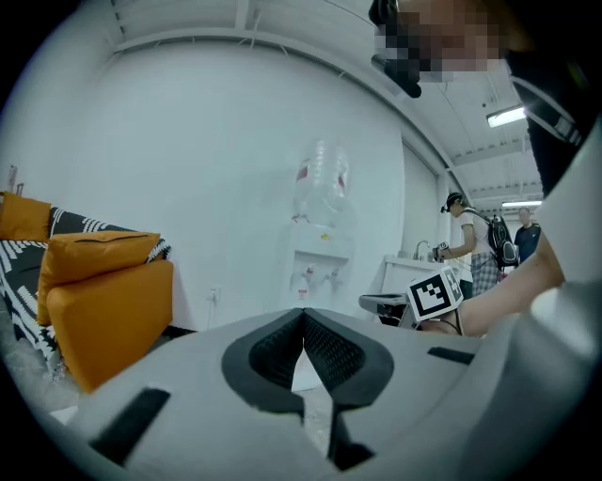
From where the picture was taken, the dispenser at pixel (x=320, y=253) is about 539 mm away.
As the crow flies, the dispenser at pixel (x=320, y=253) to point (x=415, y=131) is 2659 mm.
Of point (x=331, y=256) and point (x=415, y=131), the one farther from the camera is point (x=415, y=131).
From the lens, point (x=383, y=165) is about 1194 mm away.
